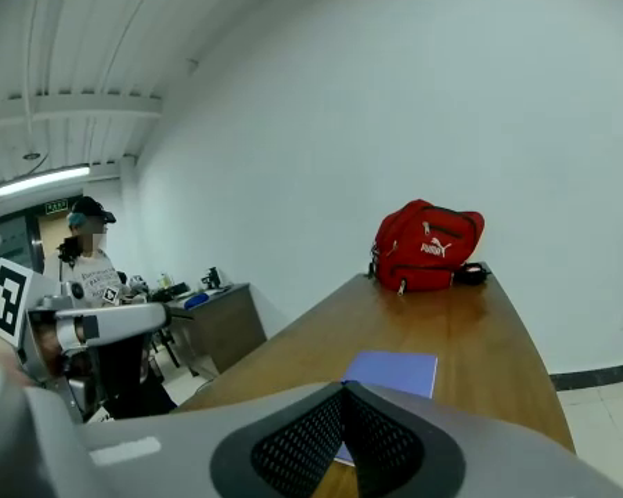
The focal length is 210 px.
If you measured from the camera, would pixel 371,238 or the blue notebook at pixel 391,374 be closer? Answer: The blue notebook at pixel 391,374.
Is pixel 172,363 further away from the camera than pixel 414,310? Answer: yes
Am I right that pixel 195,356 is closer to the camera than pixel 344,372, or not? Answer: no
